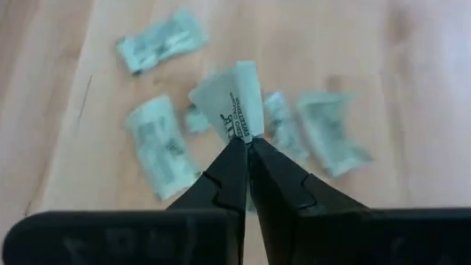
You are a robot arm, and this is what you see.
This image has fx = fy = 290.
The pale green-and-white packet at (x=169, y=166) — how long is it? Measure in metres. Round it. 0.06 m
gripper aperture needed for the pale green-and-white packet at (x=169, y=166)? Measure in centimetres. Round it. 3 cm
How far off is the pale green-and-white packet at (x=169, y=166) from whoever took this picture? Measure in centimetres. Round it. 18 cm
